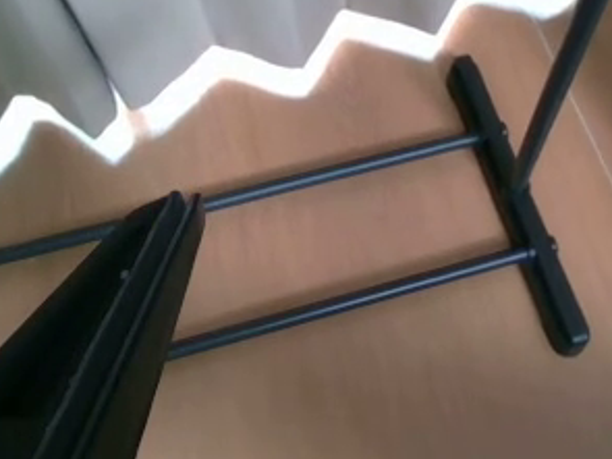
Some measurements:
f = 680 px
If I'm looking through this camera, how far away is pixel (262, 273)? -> 819 millimeters
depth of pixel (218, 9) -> 879 millimeters
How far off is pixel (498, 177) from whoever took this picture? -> 820 millimeters
